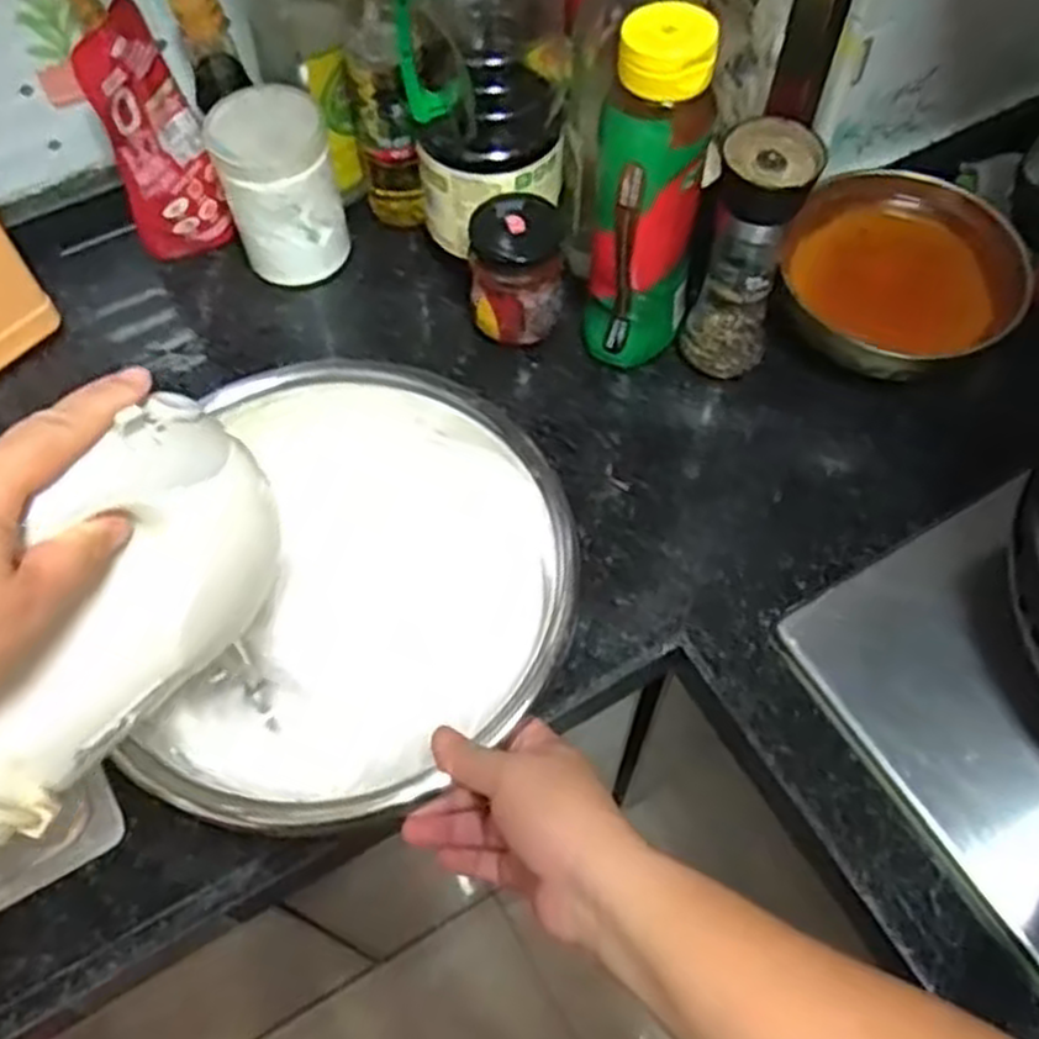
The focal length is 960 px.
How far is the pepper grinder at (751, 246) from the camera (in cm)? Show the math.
Opposite edges: (786, 117), (702, 372)
True size ≈ 17.9 cm
Apparent size = √((786 - 702)² + (372 - 117)²) = 268 px
Depth = focal length × true size / apparent size = 960 × 17.9 / 268 = 64.1 cm
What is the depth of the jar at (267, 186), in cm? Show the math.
Opposite edges: (247, 87), (320, 282)
True size ≈ 15.6 cm
Apparent size = √((320 - 247)² + (282 - 87)²) = 208 px
Depth = focal length × true size / apparent size = 960 × 15.6 / 208 = 72.0 cm
